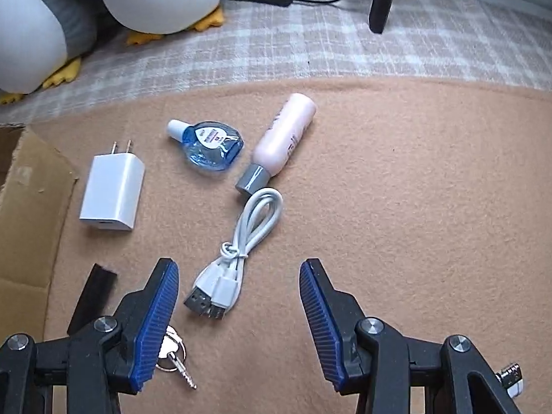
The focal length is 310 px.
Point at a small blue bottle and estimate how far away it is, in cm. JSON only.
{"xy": [212, 144], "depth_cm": 18.7}
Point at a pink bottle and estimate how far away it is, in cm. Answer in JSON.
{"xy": [271, 153], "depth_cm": 17.6}
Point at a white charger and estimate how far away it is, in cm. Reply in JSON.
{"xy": [112, 189], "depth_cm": 18.4}
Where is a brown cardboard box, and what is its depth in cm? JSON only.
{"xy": [27, 198], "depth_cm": 16.7}
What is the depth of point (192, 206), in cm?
19.2
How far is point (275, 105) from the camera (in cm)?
21.1
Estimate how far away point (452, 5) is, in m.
0.23
